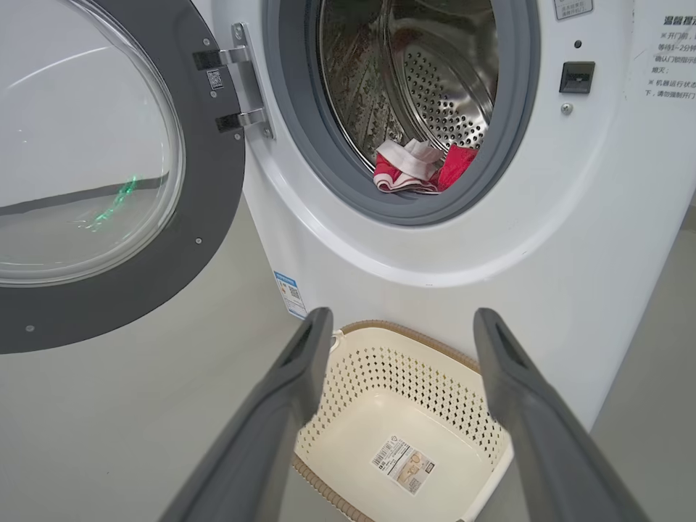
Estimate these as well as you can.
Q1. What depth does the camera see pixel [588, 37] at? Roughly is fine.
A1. 227 millimeters

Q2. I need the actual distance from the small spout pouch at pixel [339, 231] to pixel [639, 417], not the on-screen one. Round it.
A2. I can't answer that: there isn't a small spout pouch in the photo.

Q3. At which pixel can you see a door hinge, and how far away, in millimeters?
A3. [252, 86], 486 millimeters

